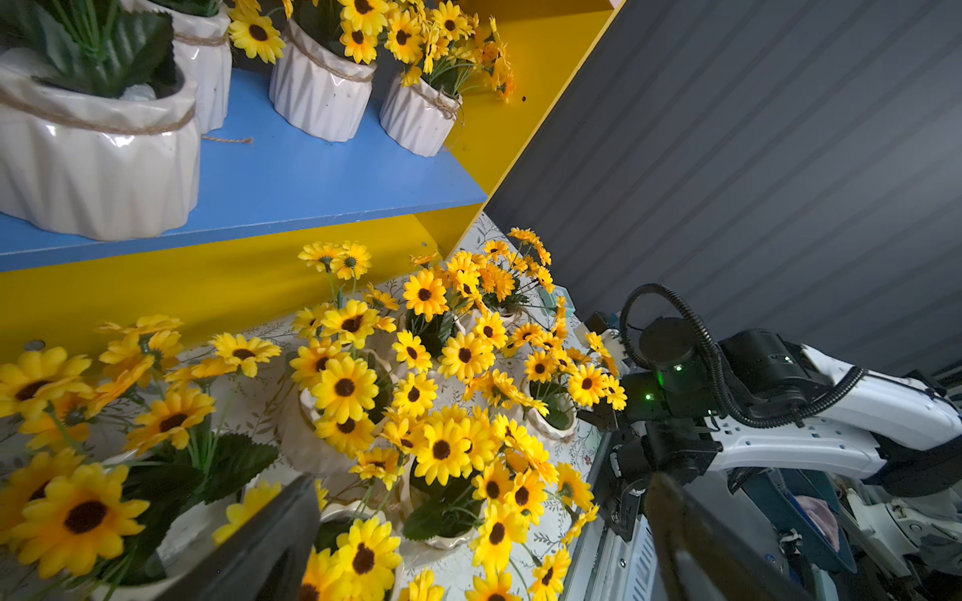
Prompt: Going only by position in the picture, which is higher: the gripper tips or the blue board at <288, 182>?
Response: the blue board at <288, 182>

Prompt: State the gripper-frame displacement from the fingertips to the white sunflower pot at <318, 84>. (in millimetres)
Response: left by 156, up by 115 and forward by 315

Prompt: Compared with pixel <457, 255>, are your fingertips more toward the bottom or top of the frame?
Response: bottom

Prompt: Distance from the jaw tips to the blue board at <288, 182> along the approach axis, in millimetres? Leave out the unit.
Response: 248

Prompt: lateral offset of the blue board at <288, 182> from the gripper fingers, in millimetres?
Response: left by 170

